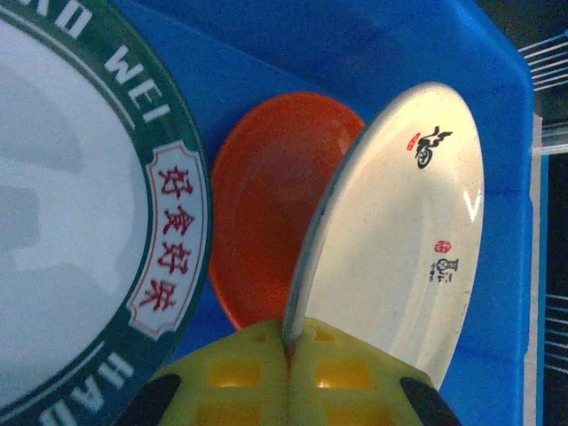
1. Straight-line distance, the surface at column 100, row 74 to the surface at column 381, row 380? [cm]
13.3
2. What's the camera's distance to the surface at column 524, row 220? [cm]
19.2
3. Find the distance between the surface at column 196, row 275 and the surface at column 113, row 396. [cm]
5.2
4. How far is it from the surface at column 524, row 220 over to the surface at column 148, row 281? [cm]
19.8
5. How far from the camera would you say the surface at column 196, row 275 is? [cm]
14.0
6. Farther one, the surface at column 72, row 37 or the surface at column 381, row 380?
surface at column 72, row 37
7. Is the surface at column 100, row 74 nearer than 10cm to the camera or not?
No.
